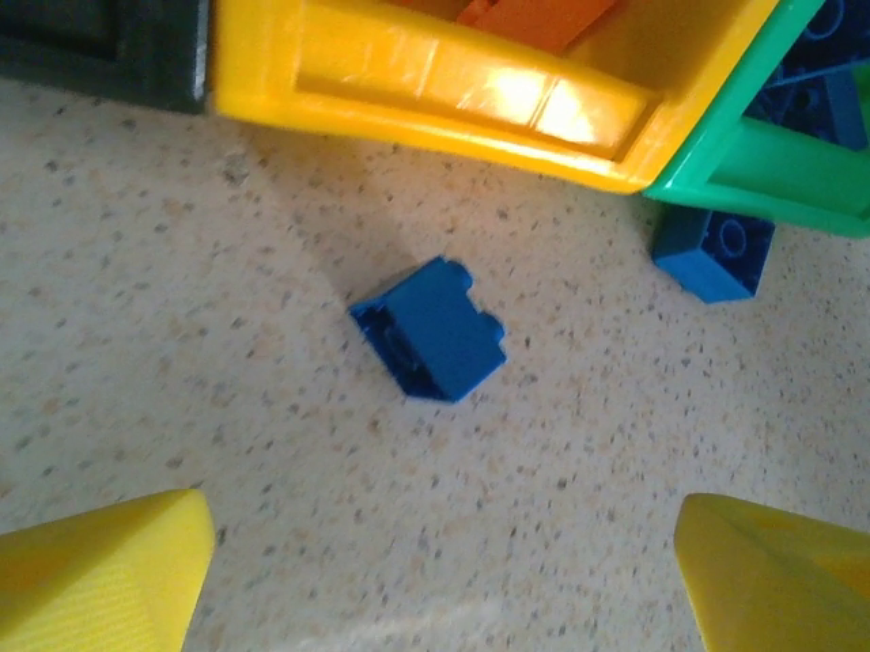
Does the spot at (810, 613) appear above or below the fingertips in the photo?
below
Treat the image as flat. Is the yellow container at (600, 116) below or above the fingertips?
above
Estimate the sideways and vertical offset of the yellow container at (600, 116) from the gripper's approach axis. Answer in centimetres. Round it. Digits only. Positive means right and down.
(4, -6)
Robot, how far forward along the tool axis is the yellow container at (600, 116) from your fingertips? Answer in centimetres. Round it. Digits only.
8
